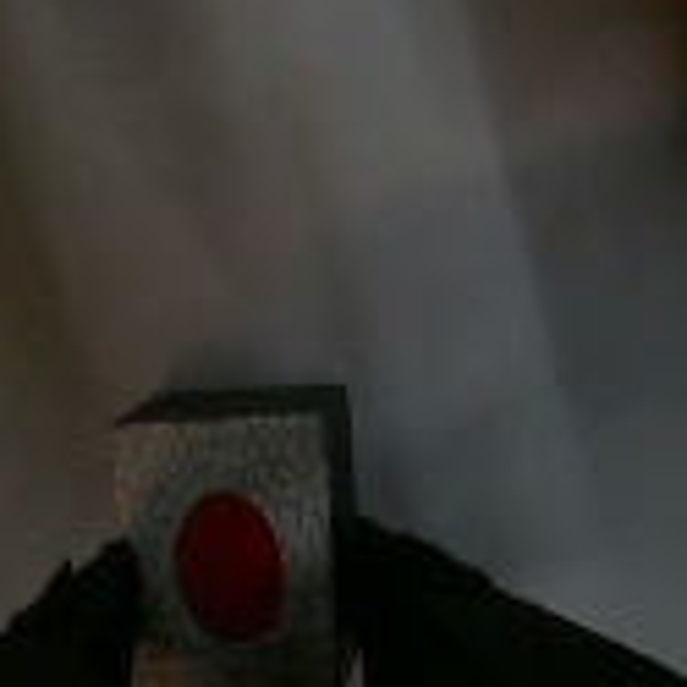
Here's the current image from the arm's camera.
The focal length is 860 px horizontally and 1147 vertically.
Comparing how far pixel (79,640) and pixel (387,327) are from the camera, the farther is pixel (387,327).
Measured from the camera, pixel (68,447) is 15 centimeters away.
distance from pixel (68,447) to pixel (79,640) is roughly 6 centimeters
